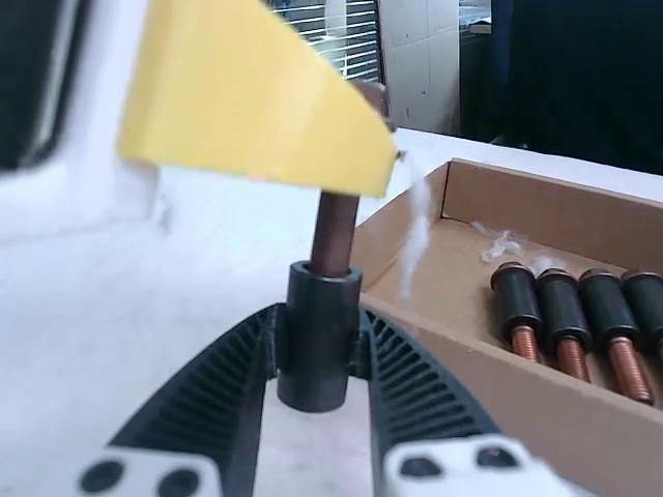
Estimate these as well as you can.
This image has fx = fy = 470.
the point at [543, 41] vs the black sleeve at [318, 358] farther: point at [543, 41]
the point at [128, 331] range from camera (m): 0.221
estimated depth of the point at [250, 424] (m): 0.091
camera-to-point at [545, 247] distance (m): 0.273
the point at [290, 342] camera range (m): 0.121
depth order the point at [126, 137] vs the point at [576, 430] - farther: point at [576, 430]
